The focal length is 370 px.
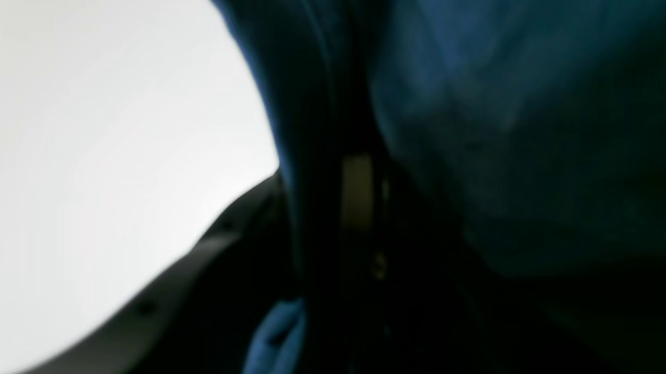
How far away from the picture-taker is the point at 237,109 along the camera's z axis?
0.140 meters

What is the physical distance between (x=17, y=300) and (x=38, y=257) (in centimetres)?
3.6

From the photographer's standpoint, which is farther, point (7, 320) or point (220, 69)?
point (7, 320)

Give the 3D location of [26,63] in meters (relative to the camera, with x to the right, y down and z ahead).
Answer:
(-0.149, -0.060, 0.176)

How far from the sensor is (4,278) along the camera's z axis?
7.85 inches

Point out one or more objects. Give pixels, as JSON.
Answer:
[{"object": "blue cloth", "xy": [530, 114]}]

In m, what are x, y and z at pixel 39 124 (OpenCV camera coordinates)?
(-0.143, -0.031, 0.176)

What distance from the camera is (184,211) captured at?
15.3cm

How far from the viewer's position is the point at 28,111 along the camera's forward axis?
0.585 ft

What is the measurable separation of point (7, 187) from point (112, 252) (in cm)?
7.9

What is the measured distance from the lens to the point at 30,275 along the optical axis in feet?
0.625

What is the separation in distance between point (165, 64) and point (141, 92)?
17 millimetres

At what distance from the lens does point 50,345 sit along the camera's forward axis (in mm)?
191

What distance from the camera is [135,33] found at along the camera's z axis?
150 millimetres

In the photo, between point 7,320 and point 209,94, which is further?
point 7,320

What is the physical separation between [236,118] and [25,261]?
151 millimetres

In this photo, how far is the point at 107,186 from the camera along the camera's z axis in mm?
164
